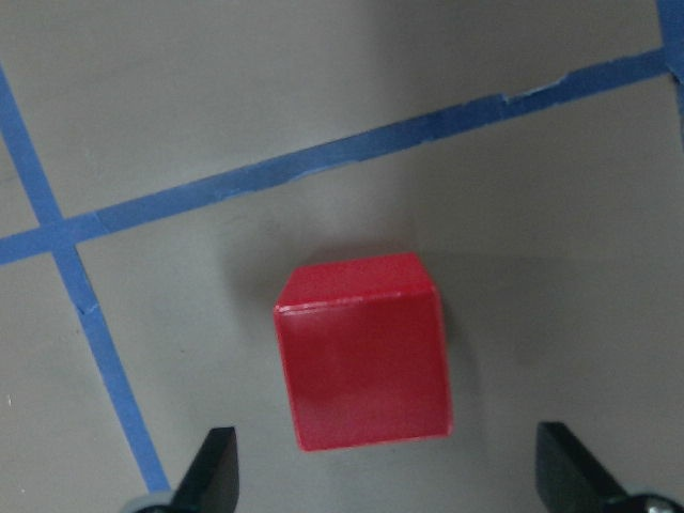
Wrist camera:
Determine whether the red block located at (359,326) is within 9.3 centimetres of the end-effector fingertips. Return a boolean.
True

